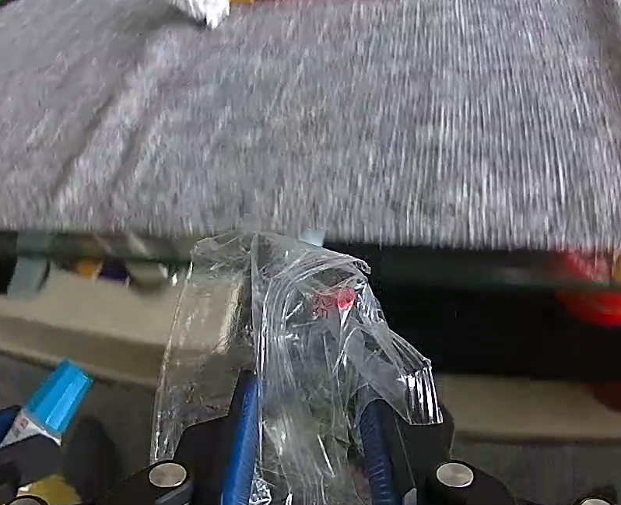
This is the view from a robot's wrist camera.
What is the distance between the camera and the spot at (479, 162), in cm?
about 18.7 cm
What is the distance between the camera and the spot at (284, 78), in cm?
about 24.6 cm
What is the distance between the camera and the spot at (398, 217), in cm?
about 17.9 cm
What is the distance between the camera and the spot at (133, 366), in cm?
about 48.2 cm
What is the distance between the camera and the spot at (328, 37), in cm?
about 26.0 cm
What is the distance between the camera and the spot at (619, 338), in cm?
about 29.6 cm
